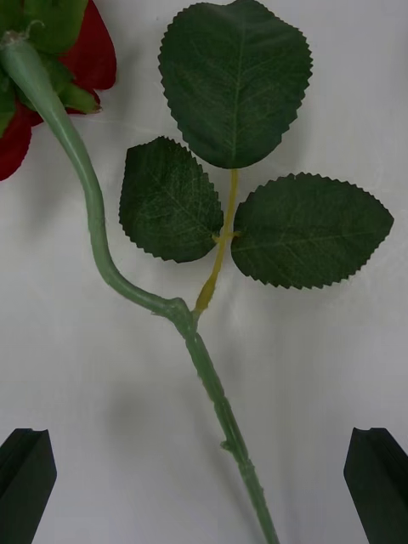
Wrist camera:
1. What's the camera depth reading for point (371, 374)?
~15.7 cm
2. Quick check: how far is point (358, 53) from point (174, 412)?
~17.1 cm
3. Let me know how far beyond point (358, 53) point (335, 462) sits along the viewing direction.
~3.7 cm
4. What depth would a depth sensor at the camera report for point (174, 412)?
~15.6 cm
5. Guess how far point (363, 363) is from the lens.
~15.5 cm
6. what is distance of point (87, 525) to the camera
~16.8 cm
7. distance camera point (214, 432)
~15.9 cm
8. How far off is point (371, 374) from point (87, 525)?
~16.0 cm
